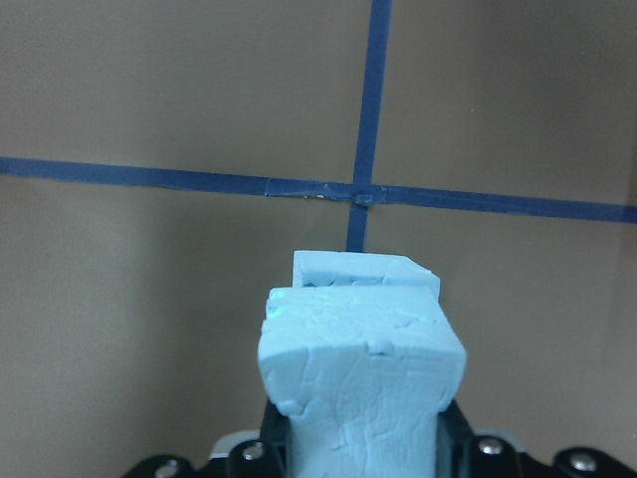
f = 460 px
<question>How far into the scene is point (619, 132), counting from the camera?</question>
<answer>About 10.0 inches</answer>
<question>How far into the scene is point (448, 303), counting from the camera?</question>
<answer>About 10.2 inches</answer>
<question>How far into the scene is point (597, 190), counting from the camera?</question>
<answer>About 10.1 inches</answer>
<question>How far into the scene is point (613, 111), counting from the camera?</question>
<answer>About 9.9 inches</answer>
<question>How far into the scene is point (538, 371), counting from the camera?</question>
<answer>About 10.6 inches</answer>
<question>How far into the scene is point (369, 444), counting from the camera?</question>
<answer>About 5.5 inches</answer>
